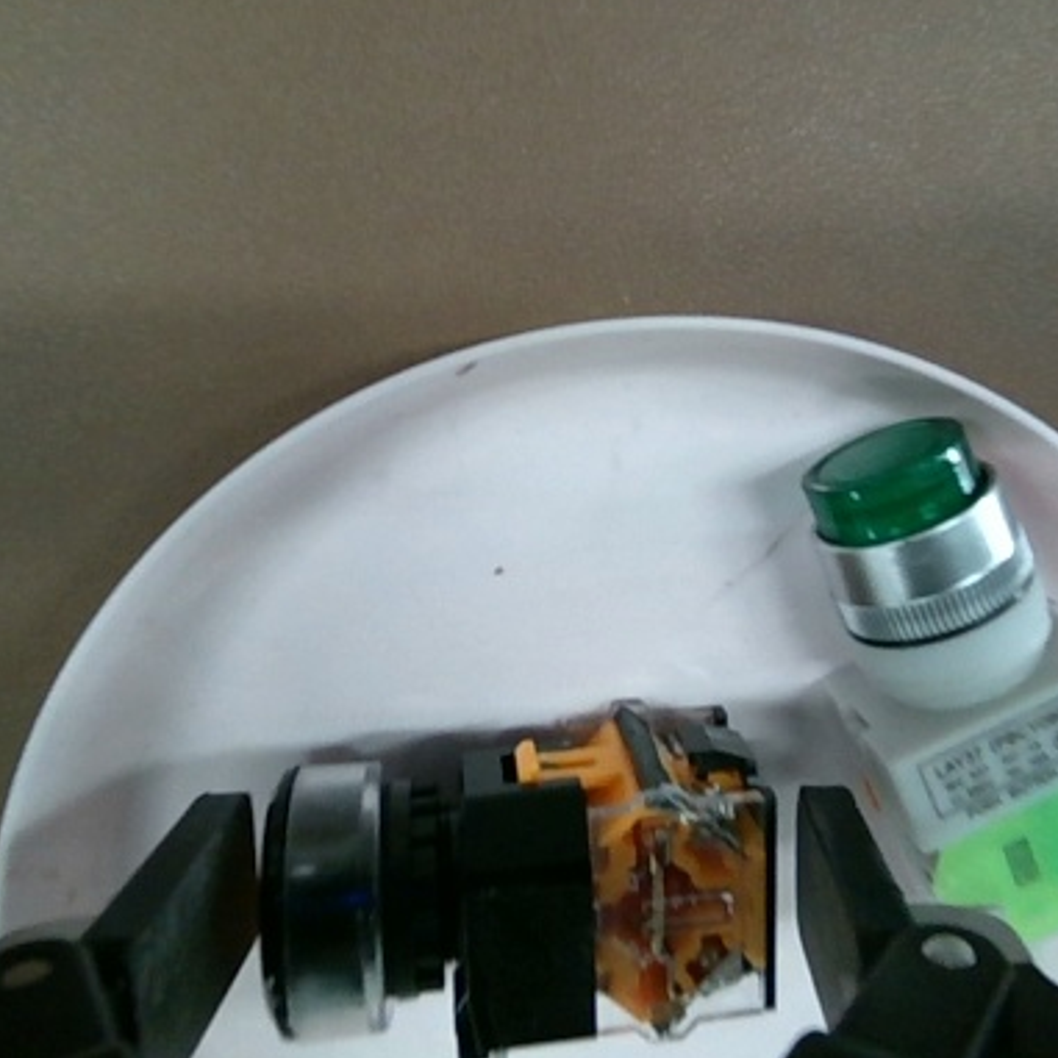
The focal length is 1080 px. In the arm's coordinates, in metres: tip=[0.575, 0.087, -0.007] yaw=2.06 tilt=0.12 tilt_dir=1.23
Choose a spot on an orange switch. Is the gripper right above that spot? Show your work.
Orange switch: pixel (534, 903)
Spot straight below the gripper: (529, 826)
Gap right in the image: about 0.000 m
Gap up in the image: about 0.004 m
Image right, in the arm's axes = (cos(yaw), sin(yaw)) = (cos(2.06), sin(2.06)) = (-0.470, 0.883)
Image up, in the arm's axes = (-sin(yaw), cos(yaw)) = (-0.883, -0.470)
Move = gap right * image right + gap up * image up = 0.000 * (-0.470, 0.883) + 0.004 * (-0.883, -0.470) = (-0.004, -0.002) m
New position = tip + move = (0.575, 0.087) + (-0.004, -0.002) = (0.571, 0.085) m
Distance to move = sqrt((-0.004)^2 + (-0.002)^2) = 0.004 m
Lined up (within 0.02 m)? 0.004 < 0.02, so yes
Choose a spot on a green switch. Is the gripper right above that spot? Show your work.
Green switch: pixel (964, 673)
Spot straight below the gripper: (529, 826)
Gap right in the image: about 0.059 m
Gap up in the image: about 0.031 m
Image right, in the arm's axes = (cos(yaw), sin(yaw)) = (cos(2.06), sin(2.06)) = (-0.470, 0.883)
Image up, in the arm's axes = (-sin(yaw), cos(yaw)) = (-0.883, -0.470)
Move = gap right * image right + gap up * image up = 0.059 * (-0.470, 0.883) + 0.031 * (-0.883, -0.470) = (-0.055, 0.038) m
New position = tip + move = (0.575, 0.087) + (-0.055, 0.038) = (0.520, 0.125) m
Distance to move = sqrt((-0.055)^2 + 0.038^2) = 0.067 m
Lined up (within 0.02 m)? 0.067 >= 0.02, so no
